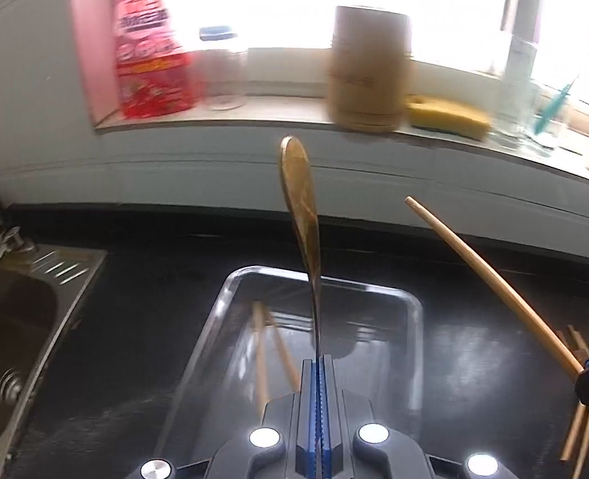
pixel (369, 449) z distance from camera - 7.0 cm
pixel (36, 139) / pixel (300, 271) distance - 48.3 cm
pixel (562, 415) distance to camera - 27.3 cm
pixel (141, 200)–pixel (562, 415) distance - 64.9 cm
